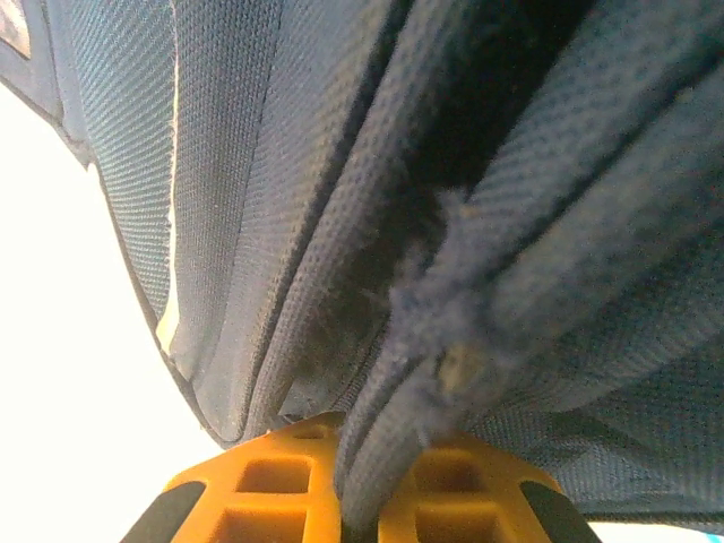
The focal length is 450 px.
**Question:** how far away is the spot at x=289, y=462 from the camera in this shot
Measure in cm.
**Answer:** 7.1 centimetres

**Question:** how far away is the spot at x=324, y=507 from the camera in this shot
Measure in cm.
**Answer:** 5.8 centimetres

**Question:** how far away is the spot at x=91, y=442 from the camera in this shot
Measure in cm.
**Answer:** 58.4 centimetres

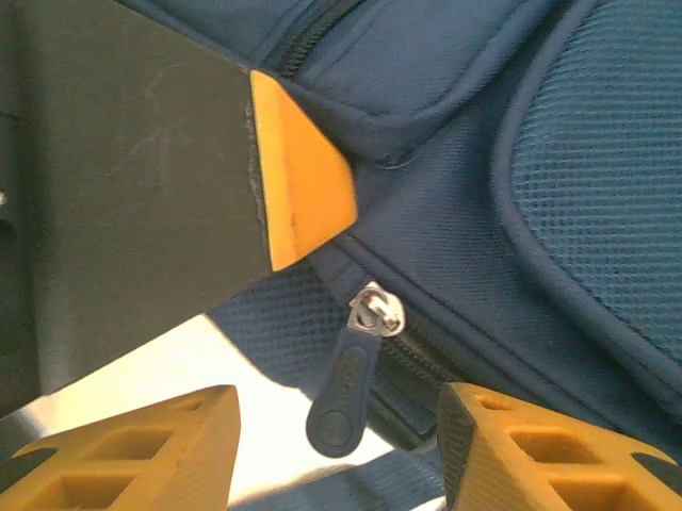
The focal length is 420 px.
**Question:** how far away is the spot at x=482, y=219 from the camera in this shot
Measure in cm.
**Answer:** 10.5 centimetres

**Question:** how far away is the spot at x=662, y=232 from the camera in this shot
Measure in cm.
**Answer:** 9.1 centimetres

**Question:** how far away is the spot at x=192, y=324 from the camera in this shot
Measure in cm.
**Answer:** 22.8 centimetres

